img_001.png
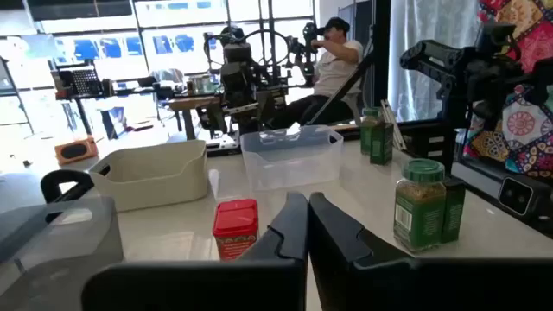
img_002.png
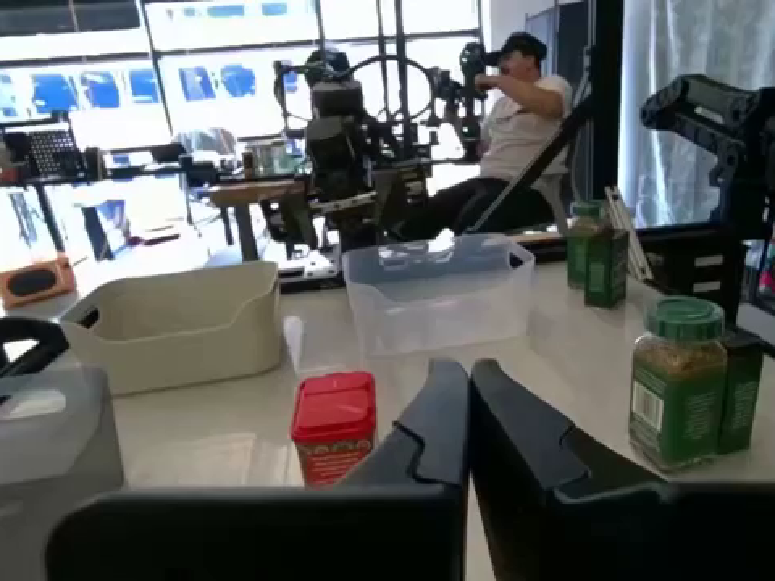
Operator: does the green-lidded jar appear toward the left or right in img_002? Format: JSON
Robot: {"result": "right"}
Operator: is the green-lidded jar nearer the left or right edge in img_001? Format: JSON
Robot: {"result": "right"}
